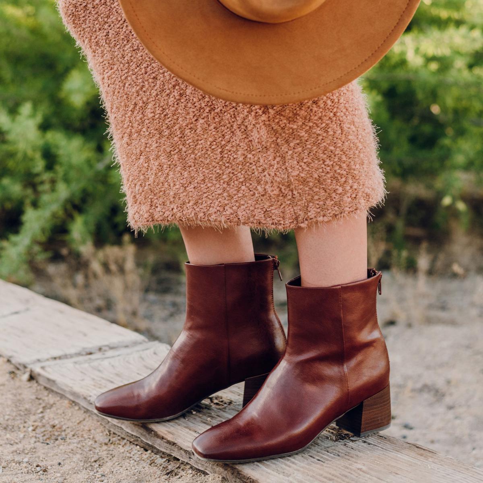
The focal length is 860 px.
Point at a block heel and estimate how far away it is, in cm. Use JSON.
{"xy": [368, 415], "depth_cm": 106.4}
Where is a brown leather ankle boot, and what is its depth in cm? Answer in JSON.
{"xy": [314, 377], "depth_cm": 102.0}
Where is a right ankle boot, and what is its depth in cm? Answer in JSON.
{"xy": [210, 343], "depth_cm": 111.3}
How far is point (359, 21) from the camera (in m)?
0.900
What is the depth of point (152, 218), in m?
1.055
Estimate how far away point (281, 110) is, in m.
0.967
